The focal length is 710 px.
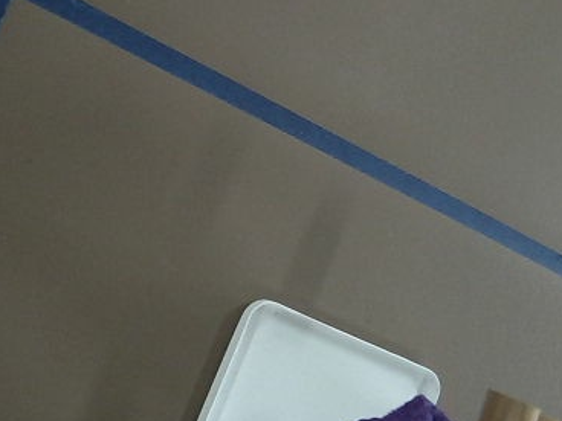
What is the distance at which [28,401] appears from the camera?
10.81 inches

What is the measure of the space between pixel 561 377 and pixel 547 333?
0.027 metres

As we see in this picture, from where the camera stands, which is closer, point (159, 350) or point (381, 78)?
point (159, 350)

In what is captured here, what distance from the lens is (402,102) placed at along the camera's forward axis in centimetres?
33.9

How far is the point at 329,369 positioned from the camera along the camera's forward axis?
0.326 metres

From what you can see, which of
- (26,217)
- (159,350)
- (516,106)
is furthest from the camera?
(516,106)

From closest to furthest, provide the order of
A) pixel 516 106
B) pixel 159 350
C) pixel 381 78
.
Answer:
pixel 159 350
pixel 381 78
pixel 516 106

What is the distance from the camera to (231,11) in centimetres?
30.4

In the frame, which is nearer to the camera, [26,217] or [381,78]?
[26,217]

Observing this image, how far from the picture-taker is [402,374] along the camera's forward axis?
1.122 feet

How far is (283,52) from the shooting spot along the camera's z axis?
0.314m

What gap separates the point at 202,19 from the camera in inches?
11.78

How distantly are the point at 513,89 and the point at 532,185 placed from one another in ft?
0.163

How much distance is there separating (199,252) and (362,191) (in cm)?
8.3

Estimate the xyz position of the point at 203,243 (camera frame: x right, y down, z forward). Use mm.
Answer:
(-33, 14, 302)

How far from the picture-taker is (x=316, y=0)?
320 mm

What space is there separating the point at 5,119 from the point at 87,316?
0.084 meters

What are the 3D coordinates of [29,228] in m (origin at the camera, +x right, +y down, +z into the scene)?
(-0.098, 0.007, 0.273)

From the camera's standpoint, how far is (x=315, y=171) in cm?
32.2

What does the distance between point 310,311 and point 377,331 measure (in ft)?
0.121

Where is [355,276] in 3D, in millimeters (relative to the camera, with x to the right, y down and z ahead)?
(34, 31, 331)

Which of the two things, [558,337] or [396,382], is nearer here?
[396,382]

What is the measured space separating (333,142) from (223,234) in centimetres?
6.7
